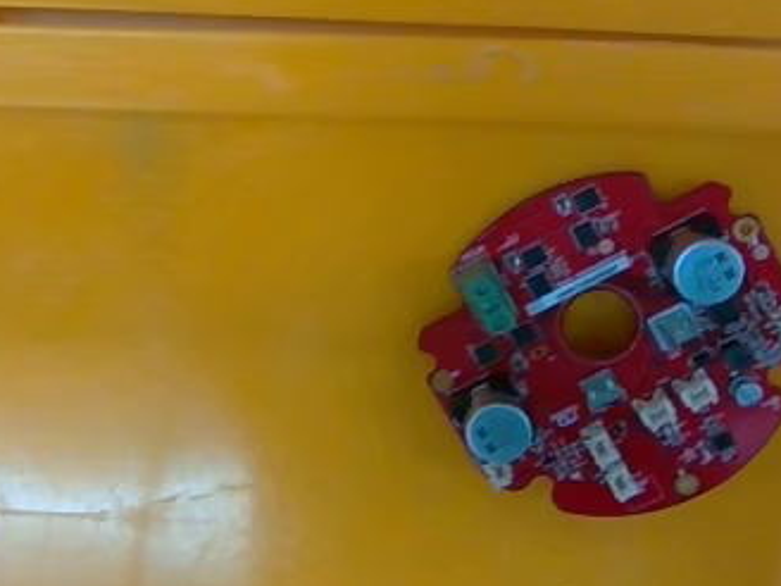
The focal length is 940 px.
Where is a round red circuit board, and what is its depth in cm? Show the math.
Position in the image: (613, 341)
Edge pixels: (454, 427), (779, 264)
Apparent span = √((779 − 454)² + (427 − 264)²) = 364 px
Physical span ≈ 9.0 cm
Depth = focal length × physical span / apparent span = 940 × 9.0 / 364 = 23.2 cm
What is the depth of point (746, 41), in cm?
16.0
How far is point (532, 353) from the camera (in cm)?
24.0
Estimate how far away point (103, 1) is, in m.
0.161
